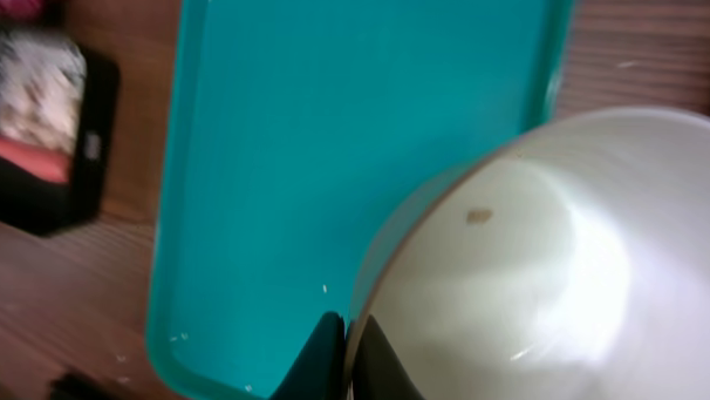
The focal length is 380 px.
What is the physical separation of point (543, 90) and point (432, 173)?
94 millimetres

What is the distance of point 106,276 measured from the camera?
1.258 feet

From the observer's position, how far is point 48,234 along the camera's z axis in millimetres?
351

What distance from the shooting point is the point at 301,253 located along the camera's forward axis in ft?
1.063

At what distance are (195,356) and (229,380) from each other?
0.041 meters

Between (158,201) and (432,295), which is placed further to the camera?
(158,201)

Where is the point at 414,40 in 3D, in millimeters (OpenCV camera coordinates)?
(45, -121, 286)

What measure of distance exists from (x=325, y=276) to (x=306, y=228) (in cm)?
4.3

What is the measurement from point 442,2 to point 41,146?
398mm

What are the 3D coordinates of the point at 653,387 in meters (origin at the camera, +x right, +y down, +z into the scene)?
(0.093, 0.059, 0.121)

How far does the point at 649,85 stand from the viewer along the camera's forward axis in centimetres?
25.3

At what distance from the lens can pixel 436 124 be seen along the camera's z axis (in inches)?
11.34

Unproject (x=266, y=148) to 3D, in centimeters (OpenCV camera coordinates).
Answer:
(-7.6, -4.4, 32.5)

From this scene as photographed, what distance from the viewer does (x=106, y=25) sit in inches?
14.12

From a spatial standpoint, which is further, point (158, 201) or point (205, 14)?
point (158, 201)

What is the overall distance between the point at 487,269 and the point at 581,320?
35mm

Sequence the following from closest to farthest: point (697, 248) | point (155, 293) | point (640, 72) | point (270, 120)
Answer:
point (697, 248) → point (640, 72) → point (270, 120) → point (155, 293)

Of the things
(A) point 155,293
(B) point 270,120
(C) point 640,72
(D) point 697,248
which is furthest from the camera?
(A) point 155,293

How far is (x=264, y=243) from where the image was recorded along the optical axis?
0.332 metres

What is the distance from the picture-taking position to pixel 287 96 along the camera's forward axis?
316 mm

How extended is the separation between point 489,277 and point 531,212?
2.4 centimetres

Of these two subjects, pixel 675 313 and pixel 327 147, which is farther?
pixel 327 147

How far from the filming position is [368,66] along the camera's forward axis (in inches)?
11.68
